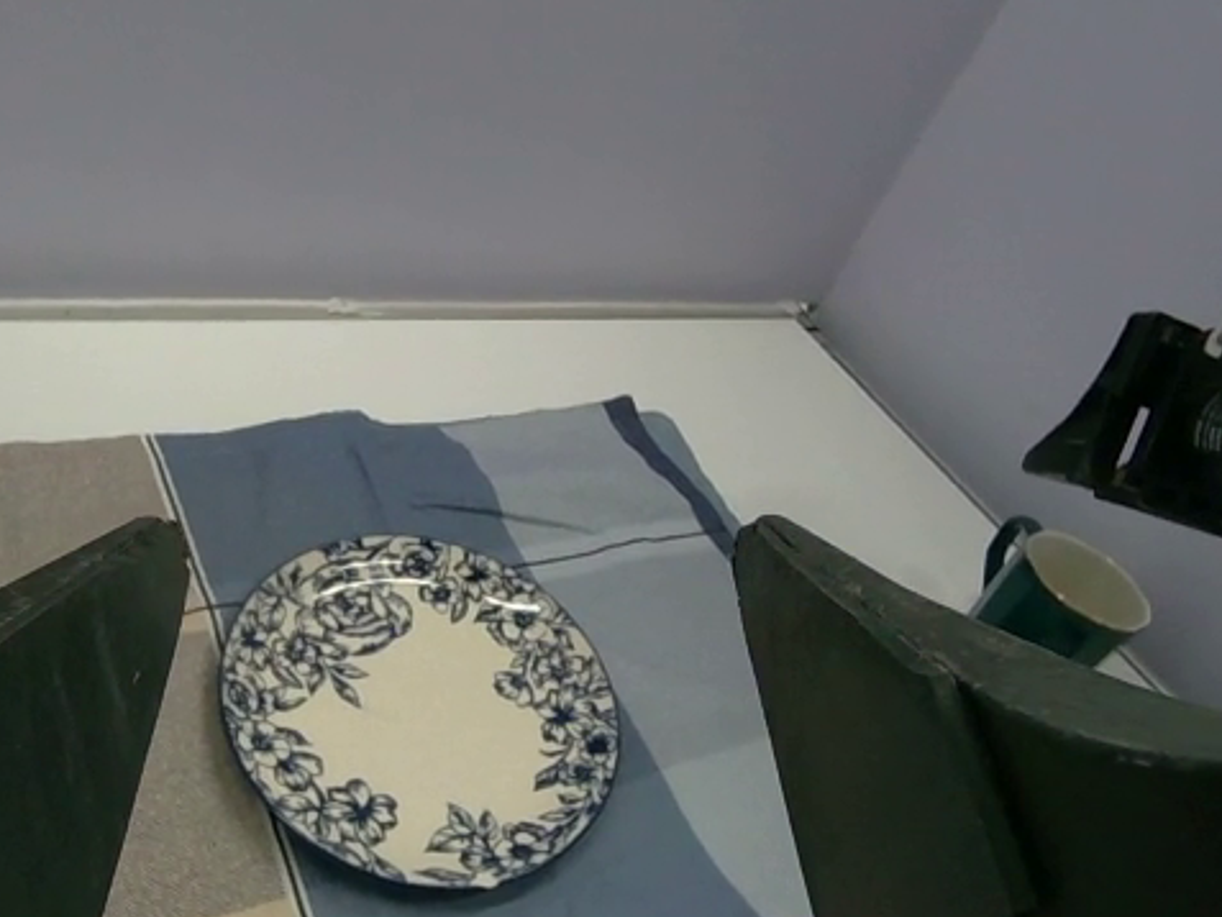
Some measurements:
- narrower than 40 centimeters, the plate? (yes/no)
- Yes
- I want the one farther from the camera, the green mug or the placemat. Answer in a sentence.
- The farther one is the green mug.
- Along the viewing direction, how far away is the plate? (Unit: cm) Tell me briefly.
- Estimated at 53.3 centimeters.
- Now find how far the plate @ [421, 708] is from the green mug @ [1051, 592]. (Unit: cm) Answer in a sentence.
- It's about 39.4 centimeters.
